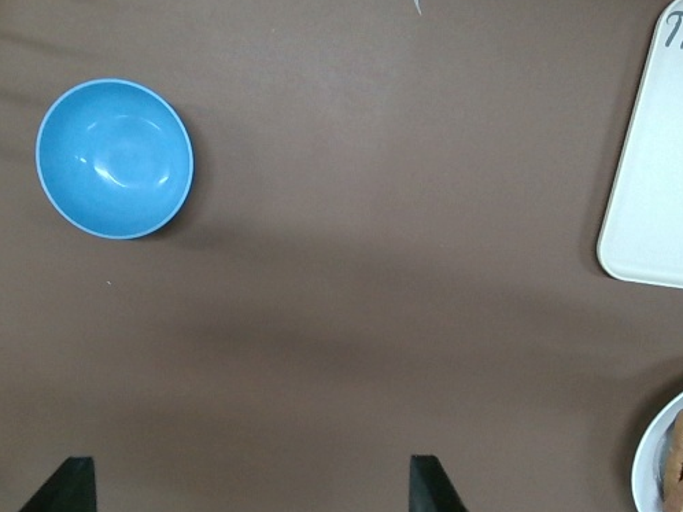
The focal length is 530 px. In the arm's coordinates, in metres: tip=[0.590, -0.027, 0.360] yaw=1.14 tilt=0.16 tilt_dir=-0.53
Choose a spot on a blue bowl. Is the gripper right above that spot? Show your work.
Blue bowl: at (114, 150)
Spot straight below the gripper: (282, 236)
Error right in the picture ≈ -0.152 m
Error up in the picture ≈ 0.086 m
Picture right, in the arm's axes = (cos(yaw), sin(yaw)) = (cos(1.14), sin(1.14)) = (0.418, 0.909)
Picture up, in the arm's axes = (-sin(yaw), cos(yaw)) = (-0.909, 0.418)
Move = error right · picture right + error up · picture up = -0.152 · (0.418, 0.909) + 0.086 · (-0.909, 0.418) = (-0.142, -0.102) m
Target = tip + move = (0.590, -0.027) + (-0.142, -0.102) = (0.448, -0.129) m
Distance to move = √((-0.142)² + (-0.102)²) = 0.175 m
Lined up (within 0.02 m)? 0.175 ≥ 0.02, so no
